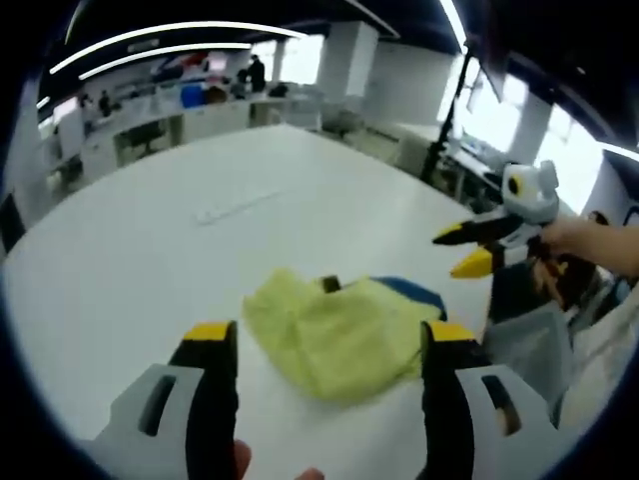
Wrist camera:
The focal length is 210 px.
From the point at (334,104), how far is the yellow-and-blue garment at (344,335) (cm)? -> The vector from the point at (334,104) to the yellow-and-blue garment at (344,335) has a length of 359.8cm.
If I'm looking through this camera, how far away is the big white desk at (150,250) (cm)? -> As far as I can tell, the big white desk at (150,250) is 30.6cm from the camera.
What's the camera depth reading for the yellow-and-blue garment at (344,335) (cm)? -> The camera is separated from the yellow-and-blue garment at (344,335) by 22.1cm.
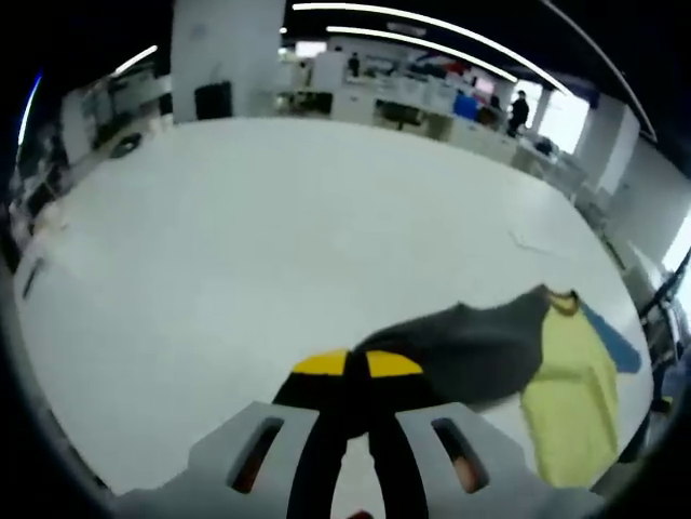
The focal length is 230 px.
From the big white table at (269,237), how far is the point at (528,143) (cm)? -> The vector from the big white table at (269,237) to the point at (528,143) has a length of 322.9cm.
If I'm looking through this camera, how far away is the big white table at (269,237) (cm)? -> As far as I can tell, the big white table at (269,237) is 32.4cm from the camera.
What's the camera depth reading for the point at (518,269) (cm)? -> The camera is separated from the point at (518,269) by 35.3cm.
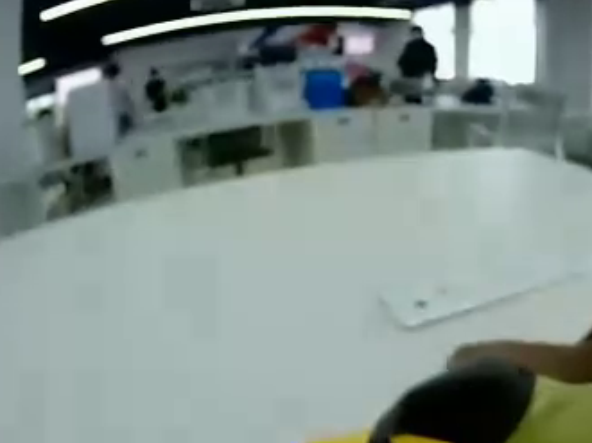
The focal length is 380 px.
From the white power strip at (479,293), how far is the white table at (148,338) (cm)? -> The vector from the white power strip at (479,293) to the white table at (148,338) has a length of 33.1cm.
If I'm looking through this camera, how far away is the point at (339,205) (cm)? -> As far as I can tell, the point at (339,205) is 61.3cm from the camera.
What's the camera depth reading for the white table at (148,338) (cm)? -> The camera is separated from the white table at (148,338) by 33.9cm.
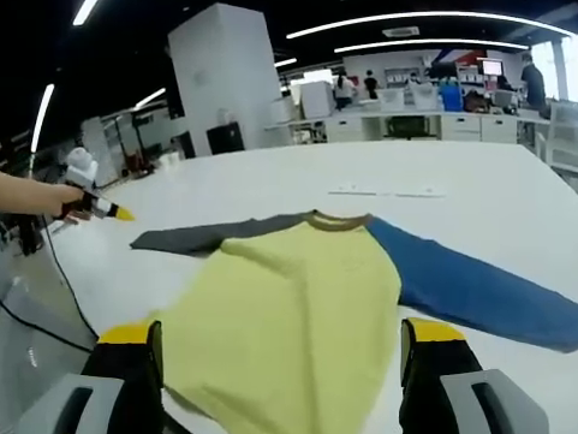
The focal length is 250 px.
From the white table at (478,194), how far is the point at (403,29) (cm)? -> The vector from the white table at (478,194) to the point at (403,29) has a length of 643.4cm.
If I'm looking through this camera, how far away is the long-sleeved shirt at (298,332) (cm)? -> As far as I can tell, the long-sleeved shirt at (298,332) is 27.0cm from the camera.
What's the camera depth reading for the white table at (478,194) (cm)? -> The camera is separated from the white table at (478,194) by 46.4cm.
